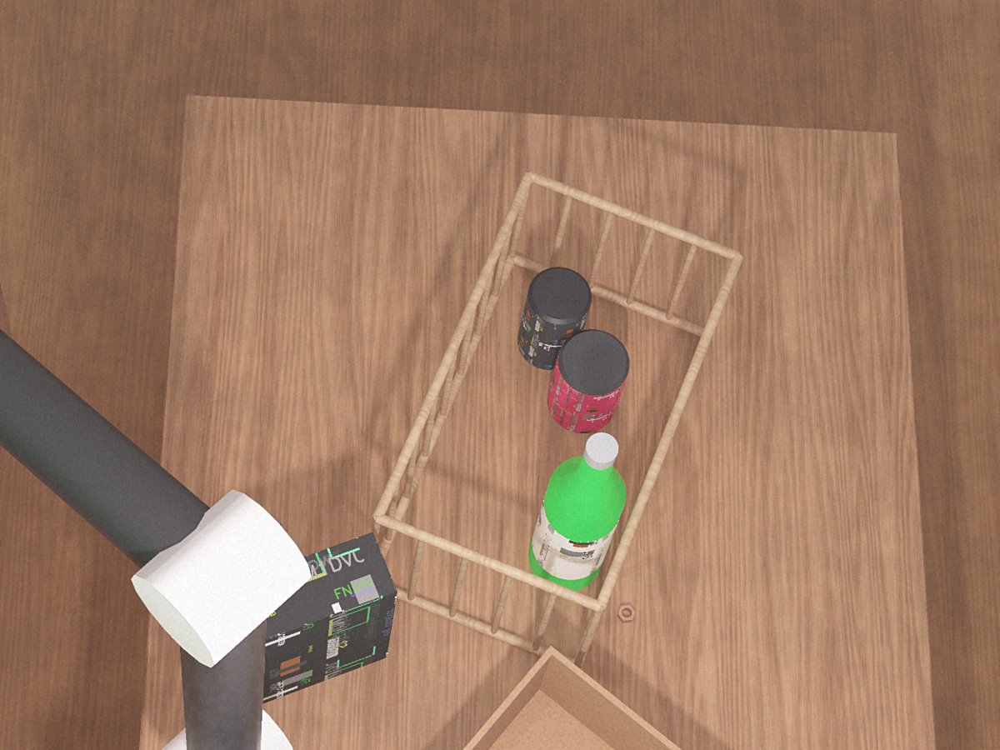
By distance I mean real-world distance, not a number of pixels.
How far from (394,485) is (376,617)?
127 mm

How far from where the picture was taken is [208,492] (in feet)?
8.274

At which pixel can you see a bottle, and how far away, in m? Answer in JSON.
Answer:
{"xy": [578, 516], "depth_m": 2.332}

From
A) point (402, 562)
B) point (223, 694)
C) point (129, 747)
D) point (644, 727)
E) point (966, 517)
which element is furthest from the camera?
point (966, 517)

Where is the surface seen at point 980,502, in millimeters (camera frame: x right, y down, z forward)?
(656, 174, 3350)

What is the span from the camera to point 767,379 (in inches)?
103.57

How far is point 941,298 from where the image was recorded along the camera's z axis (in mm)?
3471

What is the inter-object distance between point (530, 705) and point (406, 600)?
0.164 metres

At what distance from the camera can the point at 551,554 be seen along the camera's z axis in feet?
7.983

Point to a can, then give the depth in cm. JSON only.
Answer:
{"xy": [587, 381], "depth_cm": 249.0}

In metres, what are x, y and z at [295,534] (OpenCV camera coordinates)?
(-0.210, 0.163, 2.512)

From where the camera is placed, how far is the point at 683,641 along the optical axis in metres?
2.503

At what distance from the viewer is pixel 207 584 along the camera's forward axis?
1700 mm

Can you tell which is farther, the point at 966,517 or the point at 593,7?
the point at 593,7

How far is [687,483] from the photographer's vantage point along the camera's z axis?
257.3cm

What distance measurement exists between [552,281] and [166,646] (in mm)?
538

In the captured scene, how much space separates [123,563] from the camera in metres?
3.204

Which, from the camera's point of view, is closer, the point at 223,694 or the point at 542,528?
the point at 223,694

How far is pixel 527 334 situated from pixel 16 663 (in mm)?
959
